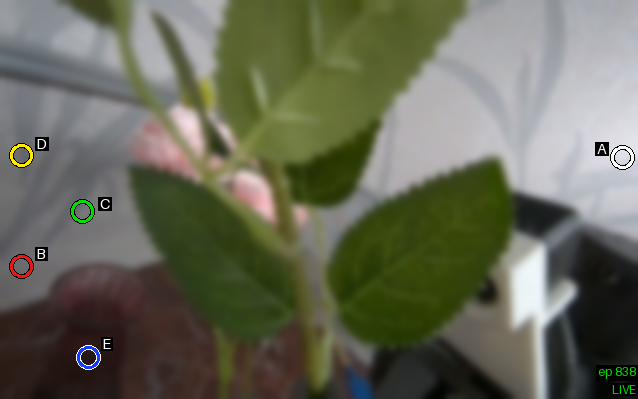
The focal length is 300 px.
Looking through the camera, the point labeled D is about 44 cm away.
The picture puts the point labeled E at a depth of 33 cm.
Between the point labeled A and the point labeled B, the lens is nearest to the point labeled B.
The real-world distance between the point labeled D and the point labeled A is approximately 103 cm.
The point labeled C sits 55 cm from the camera.
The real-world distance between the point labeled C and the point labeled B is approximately 12 cm.
